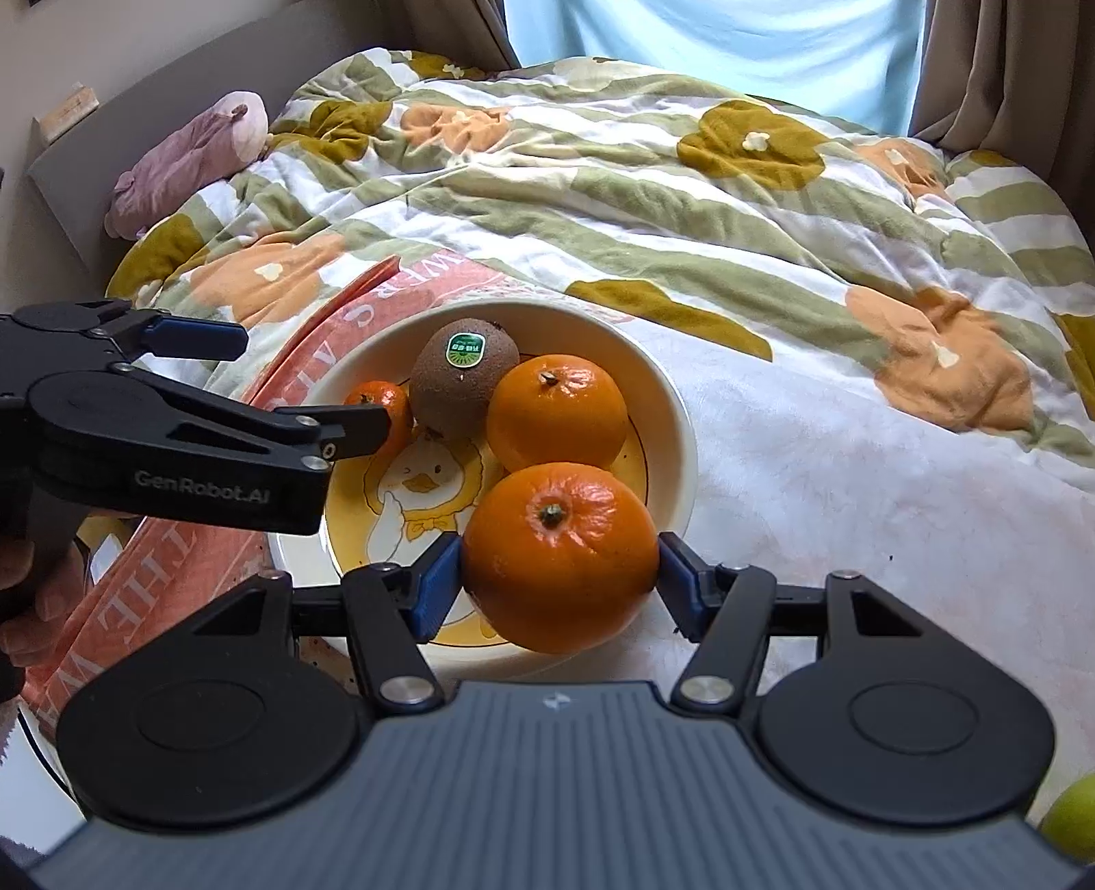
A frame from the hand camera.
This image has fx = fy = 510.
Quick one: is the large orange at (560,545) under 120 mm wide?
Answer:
Yes
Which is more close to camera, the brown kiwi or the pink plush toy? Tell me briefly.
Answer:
The brown kiwi, by the look of it.
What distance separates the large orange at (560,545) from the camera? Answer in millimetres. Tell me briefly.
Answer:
The camera is 120 mm from the large orange at (560,545).
